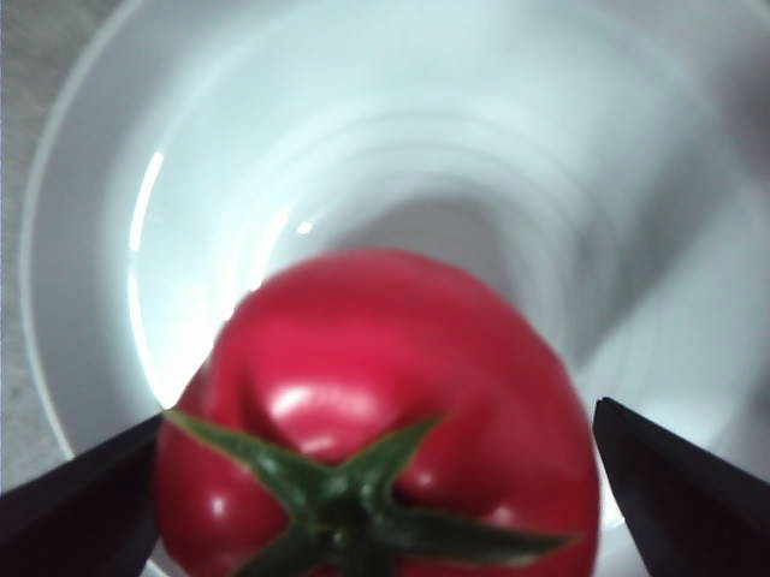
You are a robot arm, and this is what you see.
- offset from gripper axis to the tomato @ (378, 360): Left by 3 mm and up by 36 mm.
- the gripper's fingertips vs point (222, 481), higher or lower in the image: Higher.
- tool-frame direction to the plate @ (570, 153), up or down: Up.
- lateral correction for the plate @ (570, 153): Right.
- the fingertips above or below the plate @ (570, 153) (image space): Below.
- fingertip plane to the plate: 18 mm.
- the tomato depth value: 74 mm.
